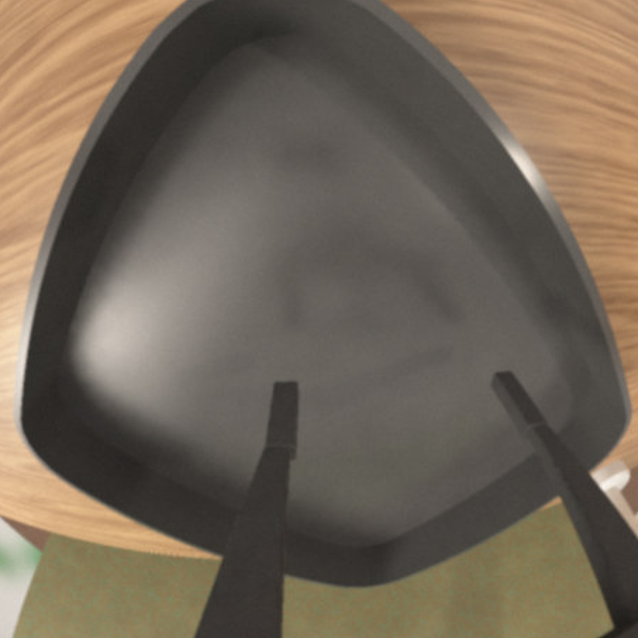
How much larger is the depth of the tray seen at (316, 268) than that of the spot at pixel (172, 102)? In mm, please.
Answer:
43 mm.
How far is the spot at pixel (41, 186) to the tray seen at (316, 268)? In mm, please.
Answer:
142 mm.
distance camera the spot at pixel (402, 362)
In mm, please.
Answer:
158 mm.
From the spot at pixel (402, 362), how far is the spot at pixel (254, 17)? In mm, please.
Answer:
158 mm.
between the spot at pixel (506, 547) and the spot at pixel (376, 382) which is further from camera
Answer:
The spot at pixel (506, 547).
